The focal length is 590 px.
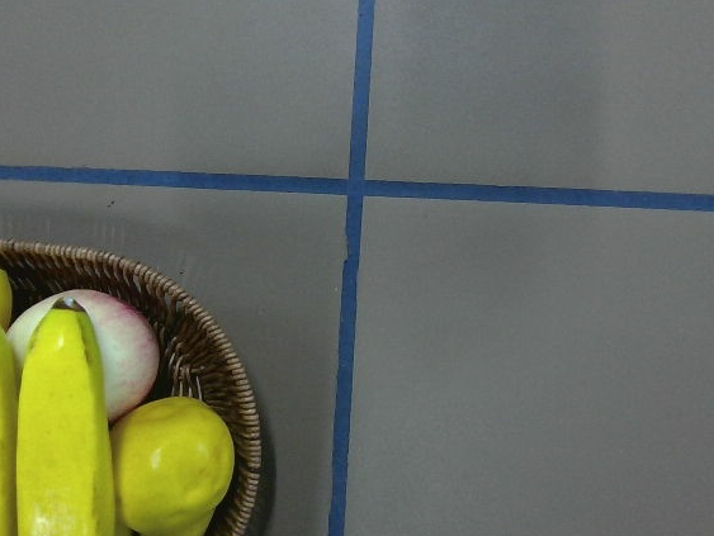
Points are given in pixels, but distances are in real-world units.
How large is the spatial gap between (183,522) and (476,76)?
304 millimetres

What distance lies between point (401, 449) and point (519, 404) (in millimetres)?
78

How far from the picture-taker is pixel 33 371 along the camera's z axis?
27.6 centimetres

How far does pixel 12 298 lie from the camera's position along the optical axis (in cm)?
34.8

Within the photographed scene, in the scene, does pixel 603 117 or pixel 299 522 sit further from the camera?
pixel 299 522

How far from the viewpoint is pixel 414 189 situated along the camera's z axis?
36.6 cm

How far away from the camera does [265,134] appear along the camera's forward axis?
0.374 meters

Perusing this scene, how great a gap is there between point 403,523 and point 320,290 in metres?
0.155

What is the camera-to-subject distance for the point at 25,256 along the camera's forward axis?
0.347 meters

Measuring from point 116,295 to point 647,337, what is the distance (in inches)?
12.87

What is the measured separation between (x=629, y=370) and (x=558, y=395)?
0.149ft

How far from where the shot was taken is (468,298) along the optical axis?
0.364 meters

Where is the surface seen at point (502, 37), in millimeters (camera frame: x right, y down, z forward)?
(90, -143, 357)

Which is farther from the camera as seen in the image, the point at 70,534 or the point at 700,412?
the point at 700,412

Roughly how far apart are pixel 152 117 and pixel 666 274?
33.7cm

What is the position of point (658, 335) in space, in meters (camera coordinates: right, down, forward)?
(0.183, 0.041, 0.353)

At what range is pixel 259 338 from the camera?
0.376 metres

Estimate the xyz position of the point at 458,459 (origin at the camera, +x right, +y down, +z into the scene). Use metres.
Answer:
(0.063, 0.119, 0.367)

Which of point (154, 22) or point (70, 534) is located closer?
point (70, 534)

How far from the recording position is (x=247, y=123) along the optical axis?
375 millimetres

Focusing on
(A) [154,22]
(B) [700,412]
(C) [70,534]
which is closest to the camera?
(C) [70,534]

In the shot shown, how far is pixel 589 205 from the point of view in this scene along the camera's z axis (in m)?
0.355

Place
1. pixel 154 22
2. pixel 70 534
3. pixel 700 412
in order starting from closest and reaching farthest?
pixel 70 534 < pixel 700 412 < pixel 154 22
